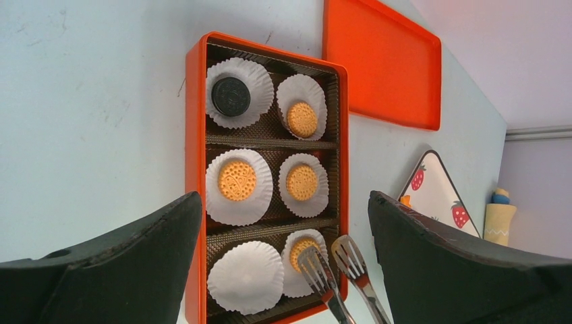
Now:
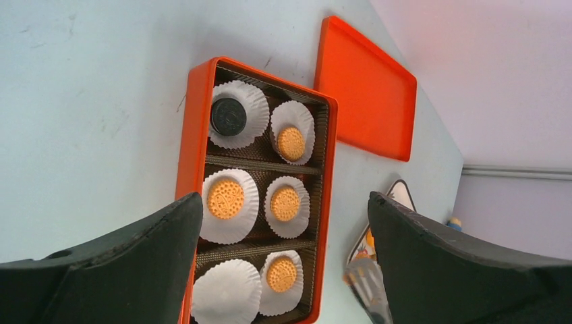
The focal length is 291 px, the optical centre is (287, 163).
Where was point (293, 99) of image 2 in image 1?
[299, 72]
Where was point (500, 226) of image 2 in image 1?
[556, 193]
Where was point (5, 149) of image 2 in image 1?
[16, 145]
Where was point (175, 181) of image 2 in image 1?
[184, 166]
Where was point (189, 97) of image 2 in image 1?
[188, 80]
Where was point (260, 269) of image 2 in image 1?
[281, 251]
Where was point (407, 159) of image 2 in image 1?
[436, 128]
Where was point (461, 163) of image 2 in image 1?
[503, 128]
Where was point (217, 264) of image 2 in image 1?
[234, 246]
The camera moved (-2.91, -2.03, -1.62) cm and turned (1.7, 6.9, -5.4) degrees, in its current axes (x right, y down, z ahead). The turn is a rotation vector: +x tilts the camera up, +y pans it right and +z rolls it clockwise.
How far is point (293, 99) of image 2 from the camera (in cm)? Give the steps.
Same point in image 1: (299, 72)
Lens distortion: small
Without the rotation = (299, 72) rotated by (-1.7, -6.9, 5.4) degrees = (272, 81)
Disparity in x = 272 - 293 = -21 px
Pixels from centre = 272 - 287 = -15 px
Depth = (focal length × move right - pixels from centre × move ahead) / disparity = (291 × (-2.91) - (-15) × (-1.62)) / (-21) = (-846.81 - 24.3) / (-21) = -871.11 / (-21) = 41.5 cm
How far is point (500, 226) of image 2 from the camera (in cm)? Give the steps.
Same point in image 1: (556, 193)
Lens distortion: small
Without the rotation = (556, 193) rotated by (-1.7, -6.9, 5.4) degrees = (494, 220)
Disparity in x = 494 - 500 = -6 px, too small to triangulate
Depth ≈ 84.2 cm
